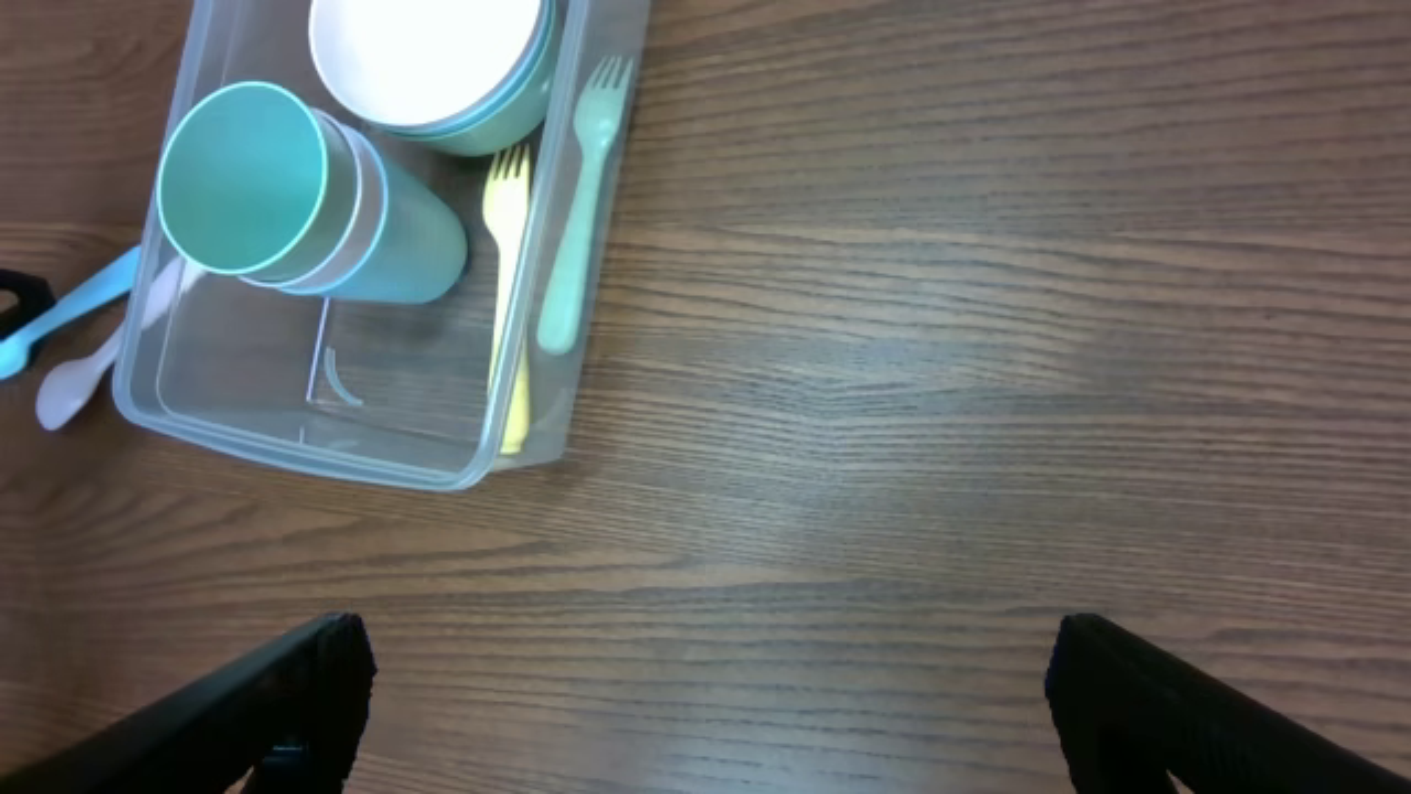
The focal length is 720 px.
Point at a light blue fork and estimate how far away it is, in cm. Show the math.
Location: (600, 113)
Endpoints: (551, 354), (611, 58)
Size in the image = √((611 − 551)² + (354 − 58)²) = 302 px
Actual size ≈ 13.4 cm
Distance from the camera = focal length × actual size / size in the image = 720 × 13.4 / 302 = 31.9 cm
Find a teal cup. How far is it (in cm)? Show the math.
Location: (256, 177)
Endpoints: (177, 127), (335, 251)
Size in the image = √((335 − 177)² + (251 − 127)²) = 201 px
Actual size ≈ 8.1 cm
Distance from the camera = focal length × actual size / size in the image = 720 × 8.1 / 201 = 29.0 cm
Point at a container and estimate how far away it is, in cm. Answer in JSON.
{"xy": [345, 389], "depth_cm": 39.5}
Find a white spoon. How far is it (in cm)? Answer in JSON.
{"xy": [71, 382], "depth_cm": 43.4}
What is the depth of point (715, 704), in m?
0.34
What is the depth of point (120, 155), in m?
0.45
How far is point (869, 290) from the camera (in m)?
0.34
